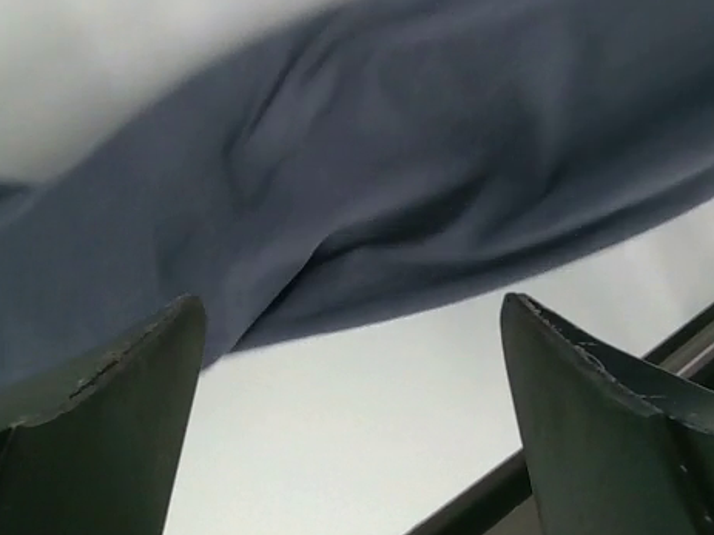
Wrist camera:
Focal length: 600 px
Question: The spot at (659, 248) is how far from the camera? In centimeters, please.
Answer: 44.9 cm

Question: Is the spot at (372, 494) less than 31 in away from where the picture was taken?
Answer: yep

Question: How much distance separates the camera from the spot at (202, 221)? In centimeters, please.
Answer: 31.4 cm

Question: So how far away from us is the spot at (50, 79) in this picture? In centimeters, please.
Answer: 28.2 cm

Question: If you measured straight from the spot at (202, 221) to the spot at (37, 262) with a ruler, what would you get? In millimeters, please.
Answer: 80 mm

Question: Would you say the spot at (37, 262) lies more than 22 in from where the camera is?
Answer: nope

